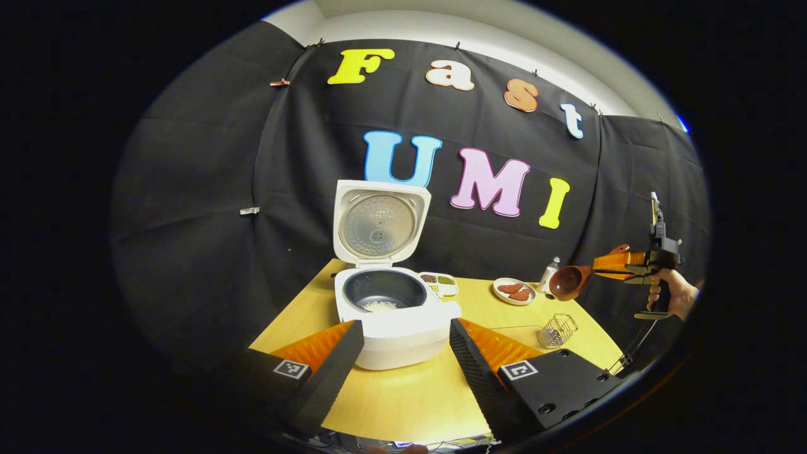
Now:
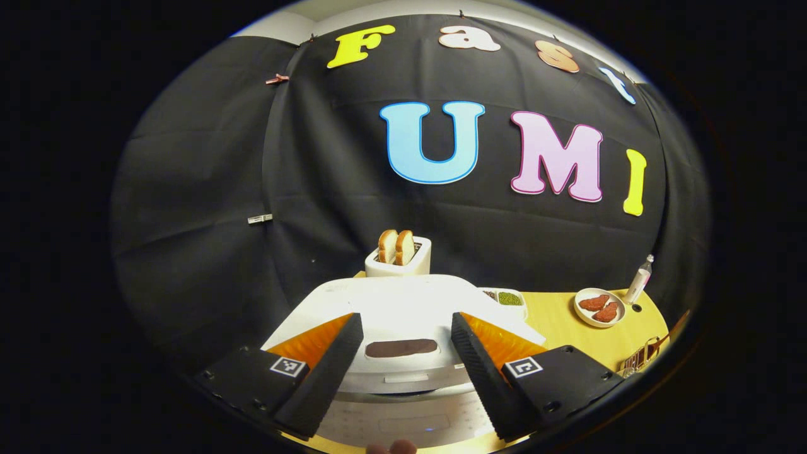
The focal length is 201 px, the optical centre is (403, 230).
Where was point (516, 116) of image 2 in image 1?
[463, 151]
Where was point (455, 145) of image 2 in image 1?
[415, 169]
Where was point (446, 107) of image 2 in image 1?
[414, 139]
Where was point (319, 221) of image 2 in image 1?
[300, 216]
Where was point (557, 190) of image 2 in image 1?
[484, 207]
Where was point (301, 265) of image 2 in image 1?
[279, 254]
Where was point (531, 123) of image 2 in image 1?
[473, 157]
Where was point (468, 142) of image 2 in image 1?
[424, 168]
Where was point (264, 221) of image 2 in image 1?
[253, 213]
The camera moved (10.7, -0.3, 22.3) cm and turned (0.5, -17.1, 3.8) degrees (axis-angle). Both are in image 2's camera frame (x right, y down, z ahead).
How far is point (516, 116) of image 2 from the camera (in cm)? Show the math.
Same point in image 1: (463, 151)
Lens distortion: too large to triangulate
Depth by eye ≈ 44.2 cm
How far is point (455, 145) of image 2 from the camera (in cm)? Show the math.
Same point in image 1: (415, 169)
Lens distortion: too large to triangulate
Depth by eye ≈ 52.6 cm
